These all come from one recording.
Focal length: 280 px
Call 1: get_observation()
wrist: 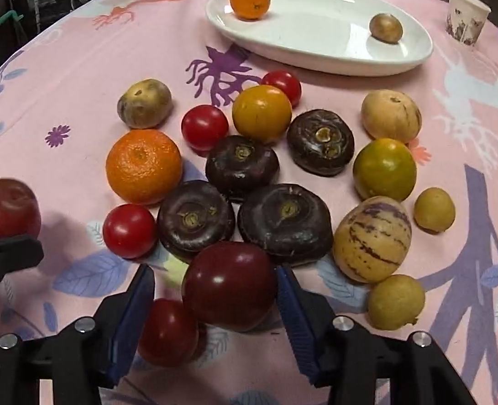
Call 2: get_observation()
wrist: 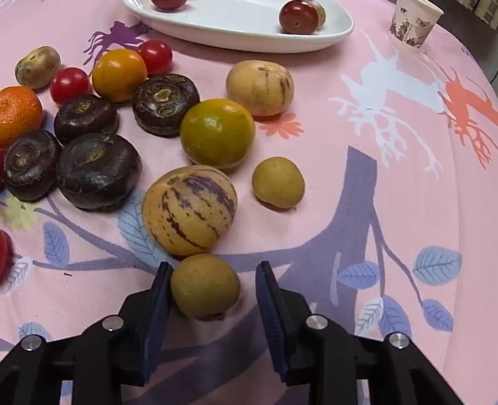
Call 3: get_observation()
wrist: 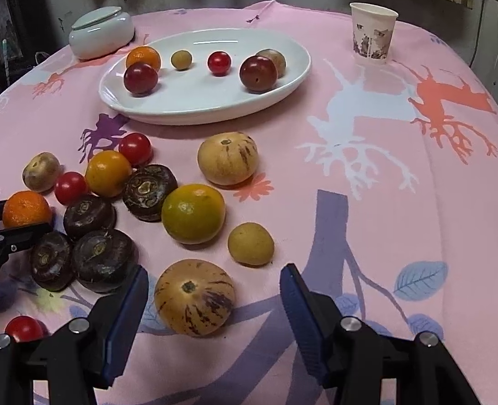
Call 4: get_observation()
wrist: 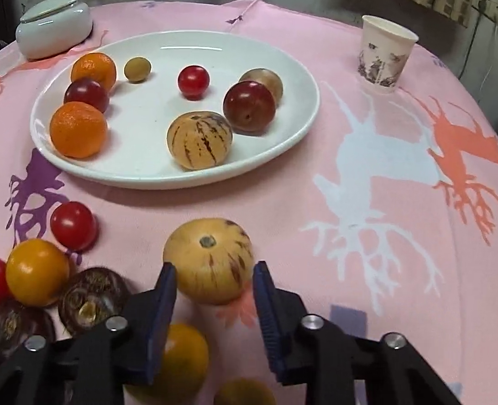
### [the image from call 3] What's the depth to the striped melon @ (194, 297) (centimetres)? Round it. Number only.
13

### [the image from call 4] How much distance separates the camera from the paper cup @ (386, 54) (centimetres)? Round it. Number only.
26

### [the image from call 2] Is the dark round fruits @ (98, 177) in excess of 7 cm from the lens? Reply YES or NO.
YES

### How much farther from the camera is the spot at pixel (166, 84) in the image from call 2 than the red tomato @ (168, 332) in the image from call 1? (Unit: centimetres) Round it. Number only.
5

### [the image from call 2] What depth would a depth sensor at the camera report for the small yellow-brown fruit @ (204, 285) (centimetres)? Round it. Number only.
10

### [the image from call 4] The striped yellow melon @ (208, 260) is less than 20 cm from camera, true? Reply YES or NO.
YES

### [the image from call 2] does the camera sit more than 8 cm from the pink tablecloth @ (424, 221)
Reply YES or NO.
YES

